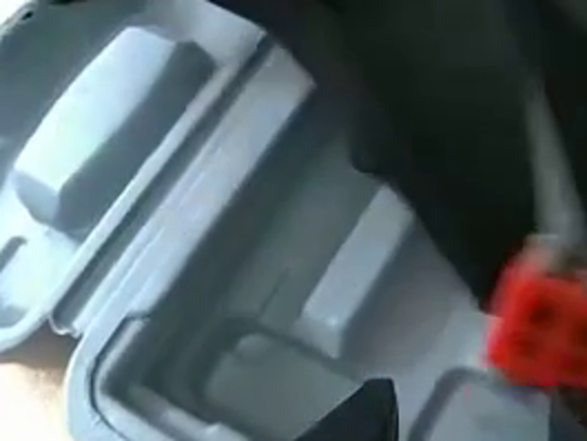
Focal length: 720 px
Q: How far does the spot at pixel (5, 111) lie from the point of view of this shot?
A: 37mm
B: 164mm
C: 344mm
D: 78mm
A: B: 164mm
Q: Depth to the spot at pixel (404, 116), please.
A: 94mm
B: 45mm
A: A: 94mm
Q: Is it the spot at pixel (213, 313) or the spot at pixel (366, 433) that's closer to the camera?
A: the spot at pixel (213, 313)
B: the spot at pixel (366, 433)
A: B: the spot at pixel (366, 433)
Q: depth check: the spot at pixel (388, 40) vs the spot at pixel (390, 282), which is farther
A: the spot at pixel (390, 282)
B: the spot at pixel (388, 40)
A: A: the spot at pixel (390, 282)
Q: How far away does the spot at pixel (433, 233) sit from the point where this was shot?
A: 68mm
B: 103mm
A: B: 103mm
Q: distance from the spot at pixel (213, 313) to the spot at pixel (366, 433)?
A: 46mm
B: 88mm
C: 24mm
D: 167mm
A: A: 46mm
